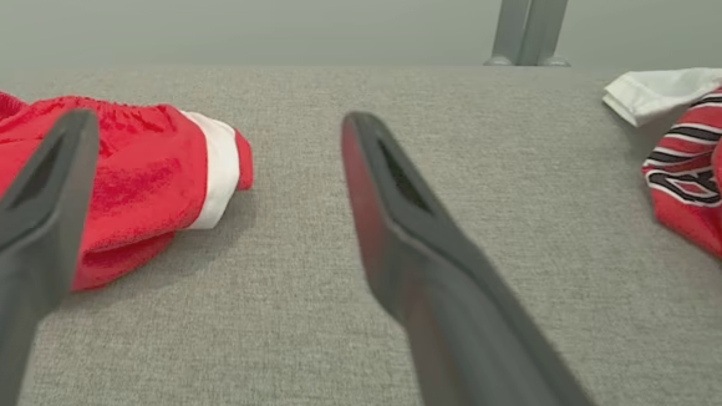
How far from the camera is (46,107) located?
292mm

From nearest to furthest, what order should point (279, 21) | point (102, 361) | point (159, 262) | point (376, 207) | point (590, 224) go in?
point (376, 207) < point (102, 361) < point (159, 262) < point (590, 224) < point (279, 21)

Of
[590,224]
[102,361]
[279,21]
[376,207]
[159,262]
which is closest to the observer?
[376,207]

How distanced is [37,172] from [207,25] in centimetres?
68.6

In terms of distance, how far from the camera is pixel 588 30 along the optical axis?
2.573 ft

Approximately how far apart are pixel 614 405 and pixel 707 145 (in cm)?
14.5

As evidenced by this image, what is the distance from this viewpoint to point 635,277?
30.4 cm

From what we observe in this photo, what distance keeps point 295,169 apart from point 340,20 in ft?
1.464

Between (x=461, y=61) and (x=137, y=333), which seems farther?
(x=461, y=61)

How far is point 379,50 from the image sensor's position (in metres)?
0.768

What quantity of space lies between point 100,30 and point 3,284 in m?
0.731

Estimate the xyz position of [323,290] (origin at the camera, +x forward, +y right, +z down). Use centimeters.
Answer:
(27.6, -1.7, 3.8)

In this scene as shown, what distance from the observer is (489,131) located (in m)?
0.391

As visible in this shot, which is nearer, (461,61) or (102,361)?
(102,361)

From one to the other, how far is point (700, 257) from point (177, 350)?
0.233 meters

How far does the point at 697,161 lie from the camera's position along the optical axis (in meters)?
0.337

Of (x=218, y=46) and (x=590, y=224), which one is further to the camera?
(x=218, y=46)

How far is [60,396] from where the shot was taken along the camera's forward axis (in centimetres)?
22.3

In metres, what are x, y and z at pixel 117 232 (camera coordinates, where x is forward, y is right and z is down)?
(0.243, -0.099, 0.014)

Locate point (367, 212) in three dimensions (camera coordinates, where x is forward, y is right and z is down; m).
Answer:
(0.097, 0.001, 0.001)

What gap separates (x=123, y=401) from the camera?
226 millimetres

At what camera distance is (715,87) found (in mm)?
348

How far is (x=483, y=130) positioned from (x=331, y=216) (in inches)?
4.97
